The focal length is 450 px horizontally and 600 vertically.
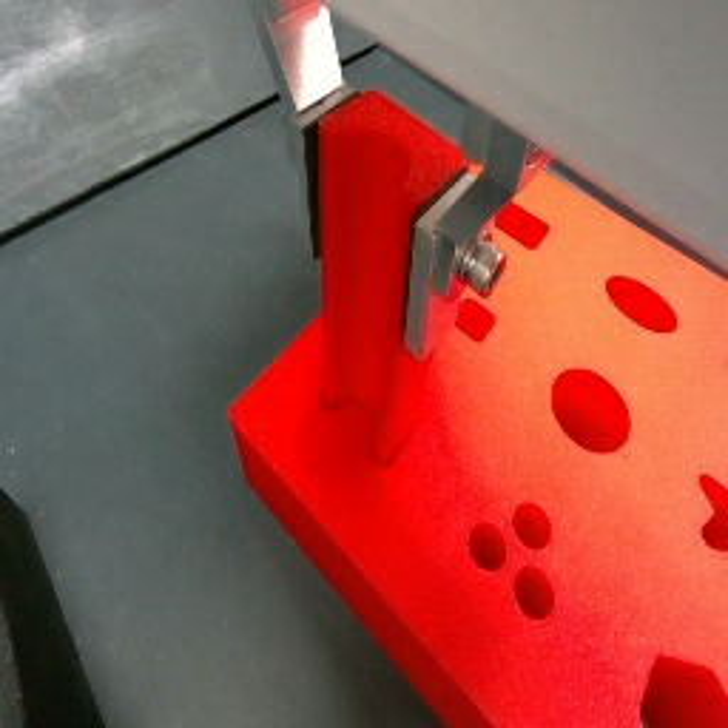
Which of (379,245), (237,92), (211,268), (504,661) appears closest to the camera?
(379,245)

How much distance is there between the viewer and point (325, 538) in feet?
0.580

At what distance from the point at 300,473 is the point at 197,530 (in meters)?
0.073

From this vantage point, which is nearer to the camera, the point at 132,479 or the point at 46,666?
the point at 46,666

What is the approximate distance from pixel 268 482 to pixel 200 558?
0.160 ft

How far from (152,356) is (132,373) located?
1.3 centimetres

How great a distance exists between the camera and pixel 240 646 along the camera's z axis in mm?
195

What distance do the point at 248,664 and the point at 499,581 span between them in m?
0.111

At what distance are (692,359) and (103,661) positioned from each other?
293mm

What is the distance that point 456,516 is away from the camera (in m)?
0.175

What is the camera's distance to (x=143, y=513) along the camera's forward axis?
0.222 meters

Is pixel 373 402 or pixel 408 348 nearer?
pixel 408 348

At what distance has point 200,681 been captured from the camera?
18.9cm

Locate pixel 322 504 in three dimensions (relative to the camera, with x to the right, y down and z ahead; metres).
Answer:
(-0.013, 0.042, 0.175)

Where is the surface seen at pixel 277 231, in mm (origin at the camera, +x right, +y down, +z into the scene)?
(-57, -72, 324)

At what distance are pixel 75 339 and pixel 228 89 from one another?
208mm

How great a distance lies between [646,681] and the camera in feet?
0.490

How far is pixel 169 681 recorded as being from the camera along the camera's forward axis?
18.8cm

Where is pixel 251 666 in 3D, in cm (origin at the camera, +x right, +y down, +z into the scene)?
(-4.5, 9.9, 19.2)

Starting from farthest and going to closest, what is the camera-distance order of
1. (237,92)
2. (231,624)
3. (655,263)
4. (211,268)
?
1. (237,92)
2. (211,268)
3. (655,263)
4. (231,624)

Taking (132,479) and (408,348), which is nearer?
(408,348)

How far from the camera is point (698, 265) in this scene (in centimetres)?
24.8

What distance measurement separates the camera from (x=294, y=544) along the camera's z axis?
0.713ft
